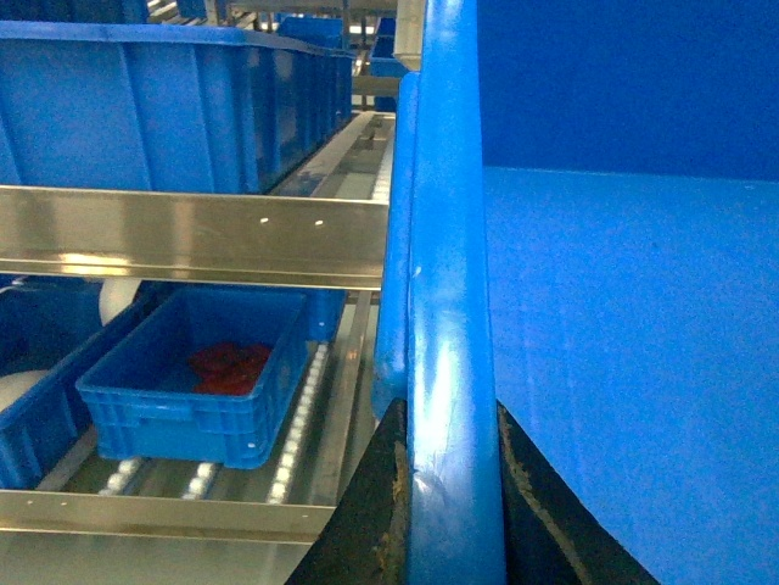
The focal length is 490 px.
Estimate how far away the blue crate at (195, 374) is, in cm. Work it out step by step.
Actual span ≈ 38.1 cm
Edges: (95, 366), (297, 383)
Span in pixels = sqrt((297 - 95)^2 + (383 - 366)^2) = 203 px
Distance from the camera = focal length * actual span / span in pixels = 490 * 38.1 / 203 = 92.0 cm
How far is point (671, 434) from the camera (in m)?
0.240
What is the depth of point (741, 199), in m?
0.302
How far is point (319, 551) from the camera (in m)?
0.063
